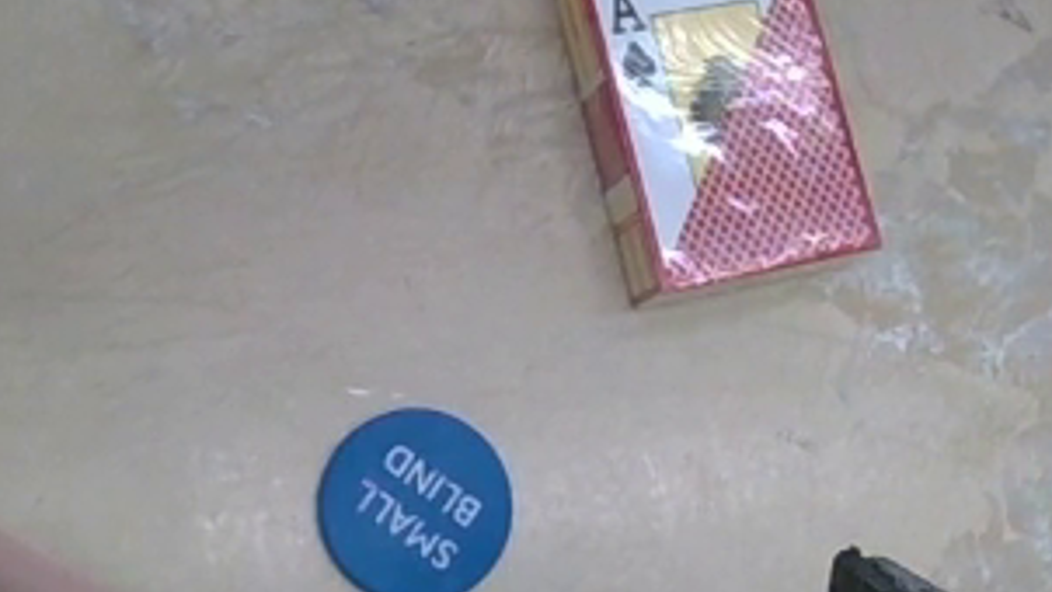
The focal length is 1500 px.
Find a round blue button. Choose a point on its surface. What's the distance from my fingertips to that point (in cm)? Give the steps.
Where the fingertips would meet: pixel (384, 580), depth ≈ 14.8 cm
Round blue button: pixel (416, 492), depth ≈ 37.2 cm
Forward = object depth − fingertip depth = 37.2 − 14.8 = 22.4 cm
Right of the fingertips ≈ -0.4 cm
Down from the fingertips ≈ 1.5 cm
Distance = √(forward² + right² + down²) = √(22.4² + (-0.4)² + 1.5²) = 22.5 cm
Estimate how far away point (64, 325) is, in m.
0.36
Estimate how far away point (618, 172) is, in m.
0.39
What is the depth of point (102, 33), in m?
0.38
